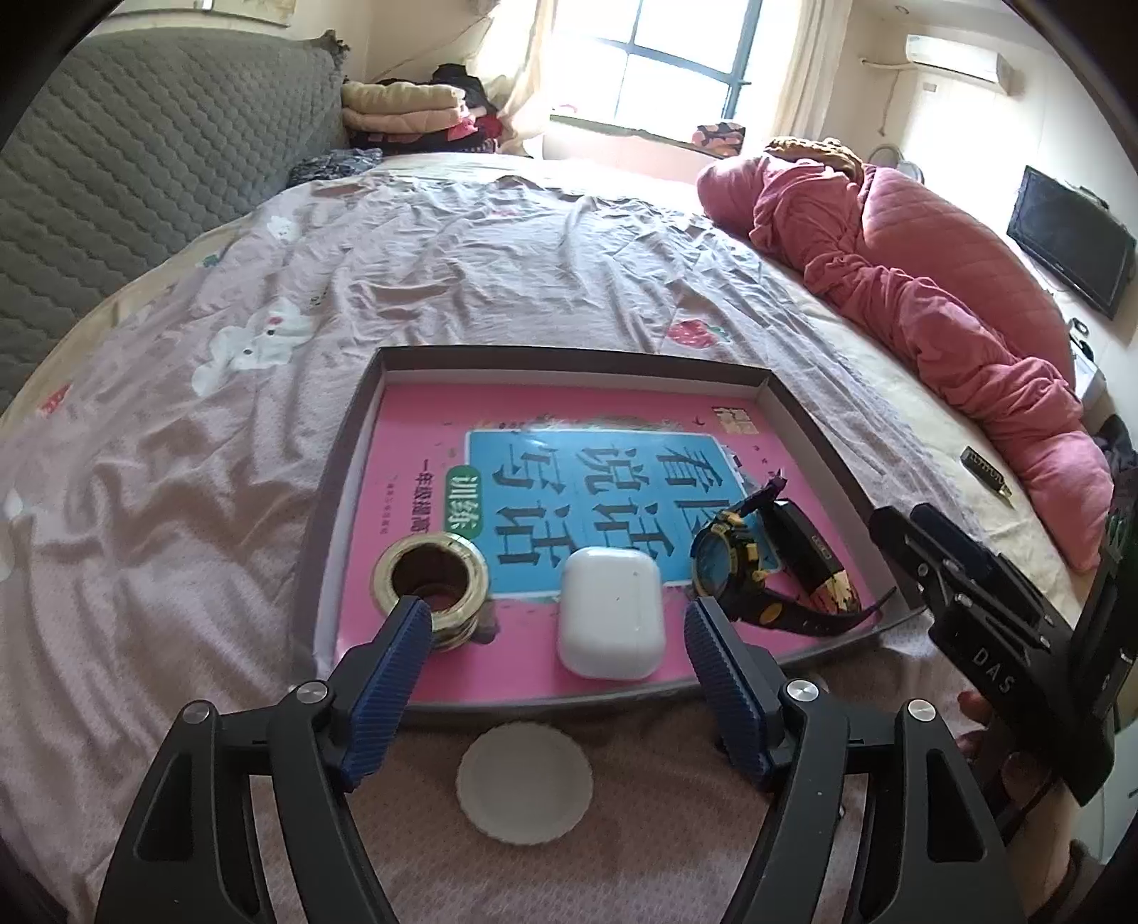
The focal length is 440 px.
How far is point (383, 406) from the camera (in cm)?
26.5
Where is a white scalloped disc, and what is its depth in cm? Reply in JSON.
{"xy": [525, 782], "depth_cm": 13.6}
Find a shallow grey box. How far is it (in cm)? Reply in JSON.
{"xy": [334, 498], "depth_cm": 18.8}
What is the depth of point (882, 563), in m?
0.21
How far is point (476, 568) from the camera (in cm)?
16.0
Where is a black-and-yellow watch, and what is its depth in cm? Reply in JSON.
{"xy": [729, 569], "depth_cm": 17.5}
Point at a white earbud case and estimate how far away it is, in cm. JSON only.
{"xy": [611, 615], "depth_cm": 16.8}
